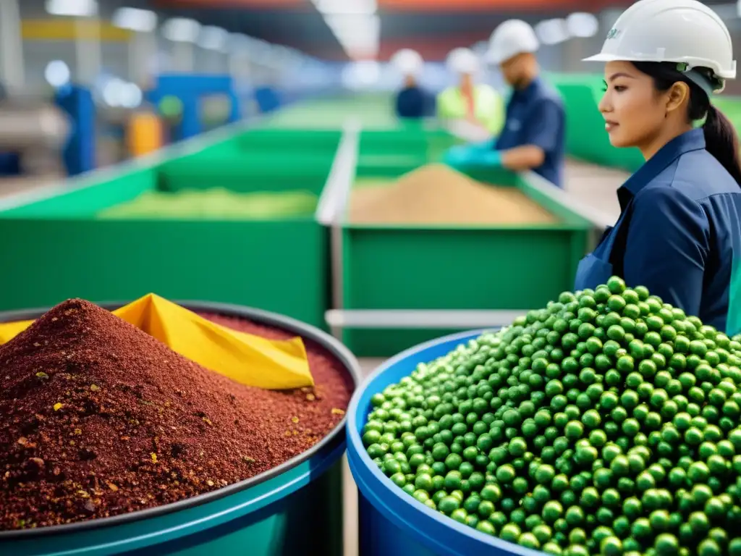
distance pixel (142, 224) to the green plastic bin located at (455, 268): 4 ft
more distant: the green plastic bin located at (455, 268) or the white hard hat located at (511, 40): the white hard hat
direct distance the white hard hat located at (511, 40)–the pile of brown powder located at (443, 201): 3 ft
